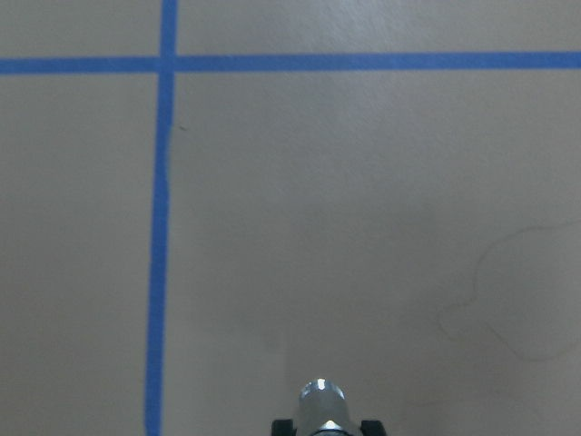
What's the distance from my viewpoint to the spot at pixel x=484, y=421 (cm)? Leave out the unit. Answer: 22.1
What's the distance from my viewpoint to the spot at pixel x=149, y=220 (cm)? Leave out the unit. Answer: 24.1
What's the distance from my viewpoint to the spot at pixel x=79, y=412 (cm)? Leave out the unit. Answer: 23.5
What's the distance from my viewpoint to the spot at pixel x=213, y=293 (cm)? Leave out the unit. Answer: 23.5
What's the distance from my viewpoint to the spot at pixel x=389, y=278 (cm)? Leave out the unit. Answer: 23.0
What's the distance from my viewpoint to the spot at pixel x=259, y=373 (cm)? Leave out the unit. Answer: 23.0
